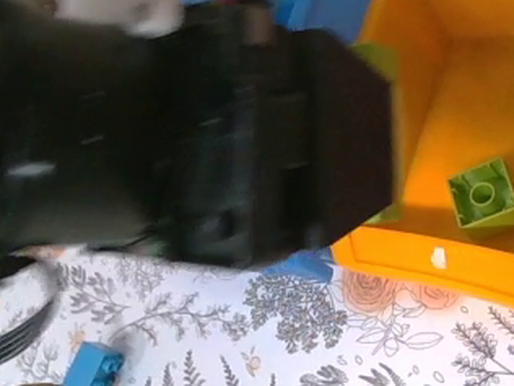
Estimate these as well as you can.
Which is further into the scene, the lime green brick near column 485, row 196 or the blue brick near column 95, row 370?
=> the blue brick
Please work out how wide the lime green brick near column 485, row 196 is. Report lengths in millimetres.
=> 32 mm
